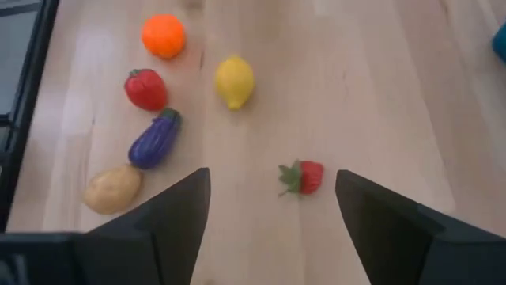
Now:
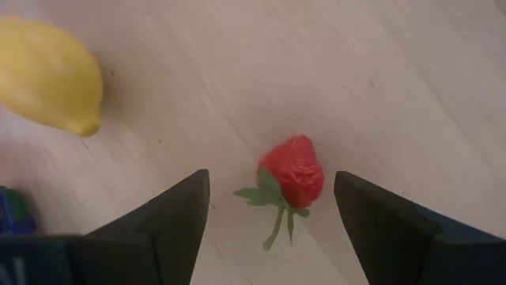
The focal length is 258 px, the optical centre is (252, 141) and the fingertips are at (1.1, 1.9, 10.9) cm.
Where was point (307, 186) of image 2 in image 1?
[312, 183]
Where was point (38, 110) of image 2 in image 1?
[226, 92]
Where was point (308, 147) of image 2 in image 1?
[320, 170]
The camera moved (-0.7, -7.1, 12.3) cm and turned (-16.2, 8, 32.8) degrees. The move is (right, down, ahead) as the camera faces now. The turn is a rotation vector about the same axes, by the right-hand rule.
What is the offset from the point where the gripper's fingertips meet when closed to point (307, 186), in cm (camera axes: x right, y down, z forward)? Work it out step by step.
Same point in image 1: (312, 183)
Lens distortion: small
Corrected for the turn = (312, 183) rotated by (16.2, -8, -32.8) degrees = (270, 84)
Disparity in y = 84 - 186 = -102 px
Pixels from centre = 84 - 141 = -57 px
Depth = (focal length * move down - pixels from centre * move ahead) / disparity = (258 * (-7.1) - (-57) * 12.3) / (-102) = (-1831.8 - (-701.1)) / (-102) = -1130.7 / (-102) = 11.1 cm
Right of the camera = (x - centre x) * depth / focal length = (307 - 252) * 11.1 / 258 = 2.4 cm
Down from the camera = (y - centre y) * depth / focal length = (186 - 141) * 11.1 / 258 = 1.9 cm
From the fingertips = (right, down, depth) - fingertips = (2.4, 1.9, 11.1) - (1.1, 1.9, 10.9) = (1.3, 0.0, 0.2) cm
Would closing now pinch that exact spot? yes
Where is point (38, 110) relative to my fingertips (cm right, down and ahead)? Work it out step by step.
Same point in image 1: (226, 92)
Lens distortion: small
Corrected for the turn = (226, 92) rotated by (16.2, -8, -32.8) degrees = (139, 48)
Disparity in x = 139 - 38 = 101 px
Pixels from centre = 139 - 252 = -113 px
Depth = (focal length * move right - pixels from centre * move ahead) / disparity = (258 * (-0.7) - (-113) * 12.3) / 101 = (-180.6 - (-1389.9)) / 101 = 1209.3 / 101 = 12.0 cm
Right of the camera ~ -10.1 cm
Down from the camera ~ -1.4 cm
From the fingertips = (right, down, depth) - fingertips = (-10.1, -1.4, 12.0) - (1.1, 1.9, 10.9) = (-11.2, -3.3, 1.1) cm
Would closing now pinch that exact spot? no
